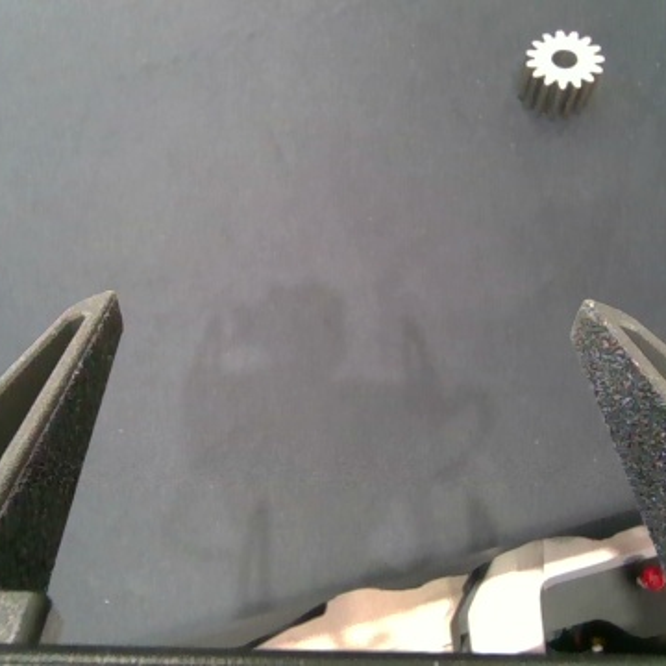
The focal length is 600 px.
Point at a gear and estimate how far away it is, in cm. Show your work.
Position in the image: (563, 63)
Endpoints: (523, 66), (598, 80)
Size in the image = √((598 - 523)² + (80 - 66)²) = 76 px
True size ≈ 4.1 cm
Distance = focal length × true size / size in the image = 600 × 4.1 / 76 = 32.4 cm
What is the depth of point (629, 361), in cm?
10.4
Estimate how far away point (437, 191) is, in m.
0.347
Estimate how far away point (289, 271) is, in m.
0.339
